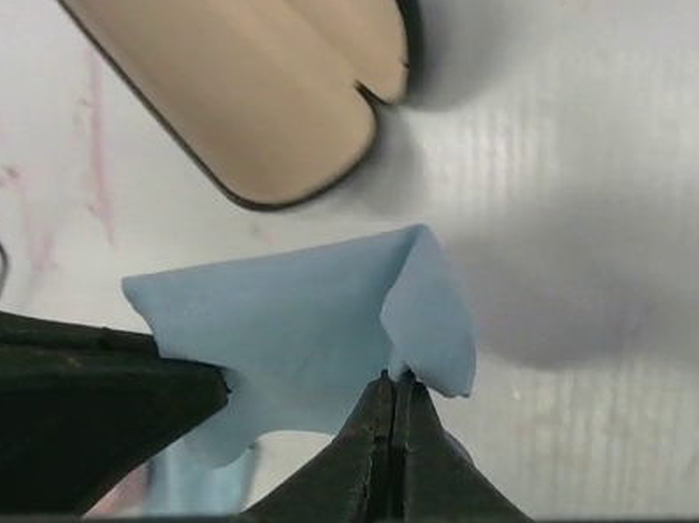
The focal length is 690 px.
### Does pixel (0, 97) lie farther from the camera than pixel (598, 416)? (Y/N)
Y

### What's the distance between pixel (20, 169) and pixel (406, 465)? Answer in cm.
They're about 36.5 centimeters apart.

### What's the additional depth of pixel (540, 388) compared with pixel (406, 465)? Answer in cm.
About 12.7 centimeters.

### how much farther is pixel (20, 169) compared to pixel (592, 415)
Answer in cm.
Pixel (20, 169) sits 18.8 centimeters further back.

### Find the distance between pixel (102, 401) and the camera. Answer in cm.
Roughly 15.0 centimeters.

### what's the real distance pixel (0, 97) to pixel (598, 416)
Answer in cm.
I get 35.8 centimeters.

